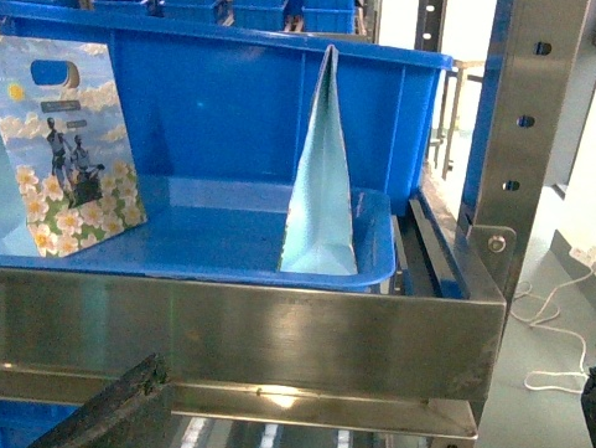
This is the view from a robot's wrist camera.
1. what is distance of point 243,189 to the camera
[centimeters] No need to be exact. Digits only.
53
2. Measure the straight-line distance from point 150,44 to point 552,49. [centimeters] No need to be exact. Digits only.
36
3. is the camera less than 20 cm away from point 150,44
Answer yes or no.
no
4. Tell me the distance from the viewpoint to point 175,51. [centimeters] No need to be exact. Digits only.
51
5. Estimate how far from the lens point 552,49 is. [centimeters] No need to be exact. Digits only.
33
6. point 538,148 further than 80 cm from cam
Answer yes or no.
no
